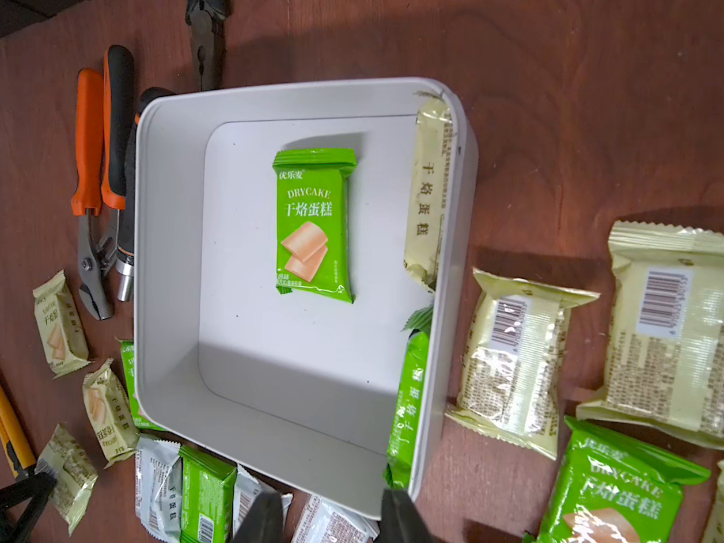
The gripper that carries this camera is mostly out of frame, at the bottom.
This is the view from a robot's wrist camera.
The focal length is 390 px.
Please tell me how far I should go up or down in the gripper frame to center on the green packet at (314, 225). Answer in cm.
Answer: 2.2 cm up.
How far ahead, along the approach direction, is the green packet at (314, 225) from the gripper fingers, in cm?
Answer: 15.9 cm.
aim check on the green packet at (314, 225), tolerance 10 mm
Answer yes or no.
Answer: No.
